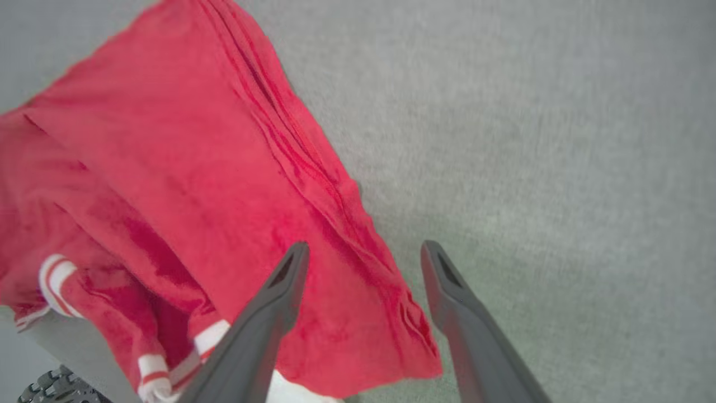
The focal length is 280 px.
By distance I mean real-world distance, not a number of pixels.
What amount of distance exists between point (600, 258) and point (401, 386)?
0.405 feet

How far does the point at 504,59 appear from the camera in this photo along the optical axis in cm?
17.0

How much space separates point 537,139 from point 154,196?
0.765 feet

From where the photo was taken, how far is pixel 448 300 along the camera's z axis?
0.079 m

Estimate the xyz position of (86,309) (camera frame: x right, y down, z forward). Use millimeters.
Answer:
(-162, 65, 158)

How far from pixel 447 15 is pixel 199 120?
0.183 metres

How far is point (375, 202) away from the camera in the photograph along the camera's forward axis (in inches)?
6.44

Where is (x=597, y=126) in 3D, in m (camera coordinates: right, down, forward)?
(0.135, -0.042, 0.152)

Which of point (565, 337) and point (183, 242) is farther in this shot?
point (183, 242)

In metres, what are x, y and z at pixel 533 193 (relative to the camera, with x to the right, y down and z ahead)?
(0.096, -0.004, 0.149)

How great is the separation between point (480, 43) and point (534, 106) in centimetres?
5.4

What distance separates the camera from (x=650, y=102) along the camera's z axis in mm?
150

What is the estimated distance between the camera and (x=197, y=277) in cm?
15.5

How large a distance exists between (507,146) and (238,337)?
0.160 metres

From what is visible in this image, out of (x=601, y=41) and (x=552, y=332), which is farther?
(x=601, y=41)

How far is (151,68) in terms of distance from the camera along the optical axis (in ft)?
0.659

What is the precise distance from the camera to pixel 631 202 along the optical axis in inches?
5.51

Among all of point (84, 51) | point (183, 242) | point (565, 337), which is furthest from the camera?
point (84, 51)

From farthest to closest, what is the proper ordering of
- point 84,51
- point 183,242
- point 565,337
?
point 84,51, point 183,242, point 565,337

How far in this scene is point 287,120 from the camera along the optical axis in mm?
172

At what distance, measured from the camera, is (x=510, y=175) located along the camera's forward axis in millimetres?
153

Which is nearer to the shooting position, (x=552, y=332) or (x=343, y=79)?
(x=552, y=332)

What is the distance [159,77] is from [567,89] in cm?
27.4
